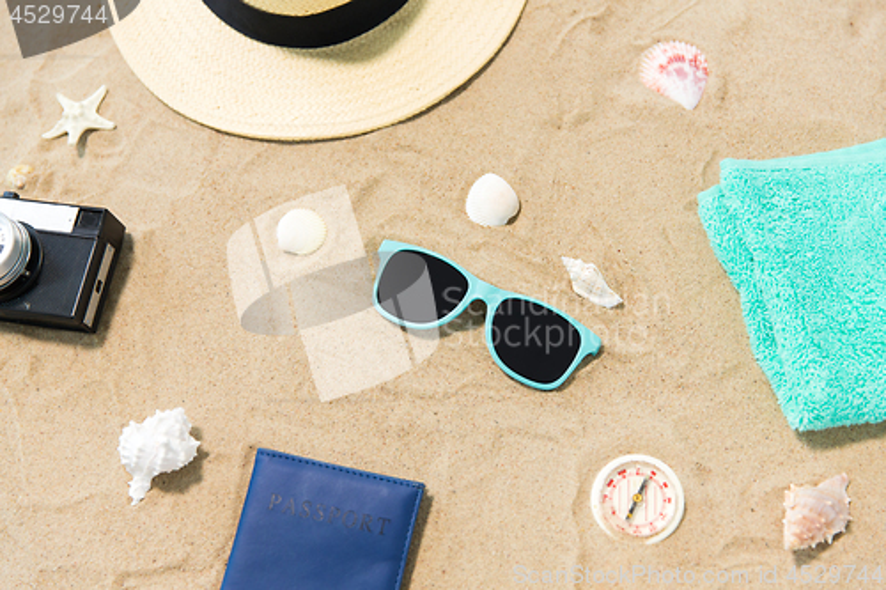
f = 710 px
The pink seashell at (816, 512) lies at roughly 15.2 inches from the camera.
The direct distance between the white starfish at (80, 117) and the mint green sunglasses at (507, 314) works out to 12.0 inches.
The compass at (637, 498) has a depth from the camera of 15.7 inches.
The sunglasses lens at (420, 287) and the compass at (637, 498) are 6.8 inches apart.
The estimated depth of the sunglasses lens at (420, 287) from the camera is 16.7 inches.
Relative to the camera, the white starfish at (80, 117) sits at a depth of 18.1 inches.
